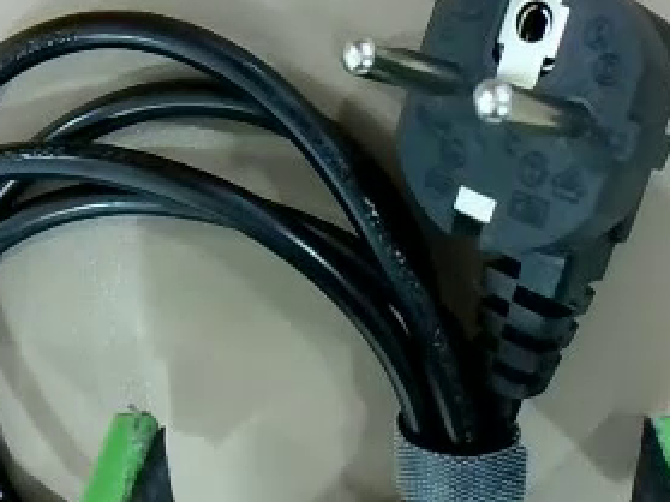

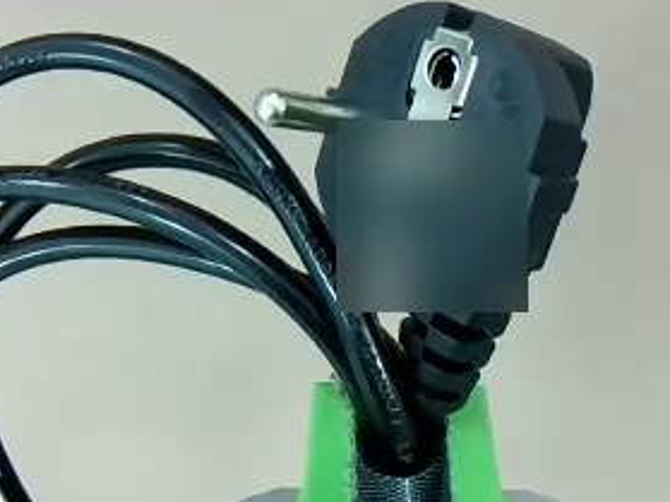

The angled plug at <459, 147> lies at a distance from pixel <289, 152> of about 269 mm.
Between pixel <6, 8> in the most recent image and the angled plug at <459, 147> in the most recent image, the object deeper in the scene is pixel <6, 8> in the most recent image.
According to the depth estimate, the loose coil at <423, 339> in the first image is 131 mm from the camera.
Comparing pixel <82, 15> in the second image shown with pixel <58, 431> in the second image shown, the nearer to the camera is pixel <82, 15> in the second image shown.
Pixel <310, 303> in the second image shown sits 135 mm from the camera.
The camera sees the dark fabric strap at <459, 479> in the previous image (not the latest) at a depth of 129 mm.
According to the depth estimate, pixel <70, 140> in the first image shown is 138 mm from the camera.
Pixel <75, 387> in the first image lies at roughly 163 mm from the camera.
